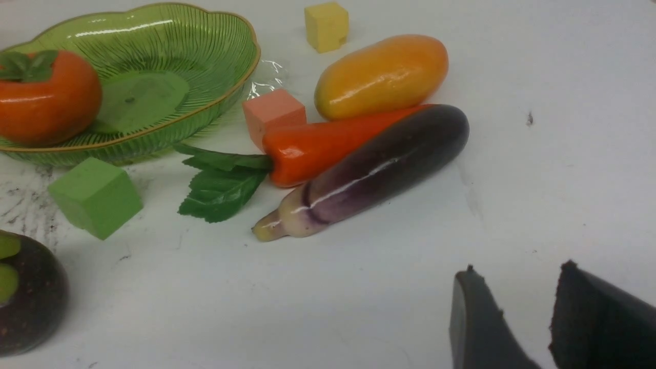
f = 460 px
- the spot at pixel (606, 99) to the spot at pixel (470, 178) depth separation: 2.5 in
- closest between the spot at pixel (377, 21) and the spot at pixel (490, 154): the spot at pixel (490, 154)
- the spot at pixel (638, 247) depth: 10.7 in
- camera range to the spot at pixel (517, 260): 10.6 in
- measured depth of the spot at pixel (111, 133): 15.5 in
